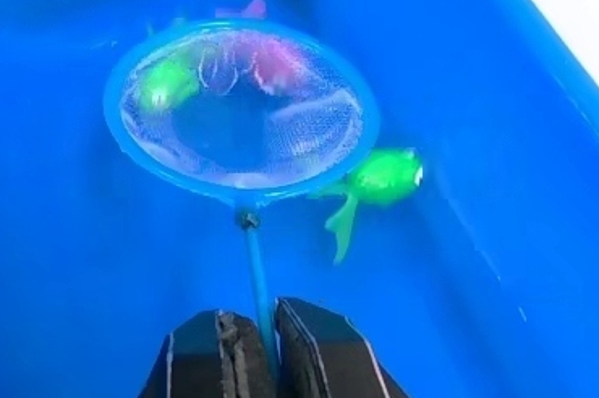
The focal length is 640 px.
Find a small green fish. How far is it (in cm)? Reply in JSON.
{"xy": [170, 81], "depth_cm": 17.2}
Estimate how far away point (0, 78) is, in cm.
20.1
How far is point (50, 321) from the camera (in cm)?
16.4
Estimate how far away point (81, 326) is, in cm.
16.4
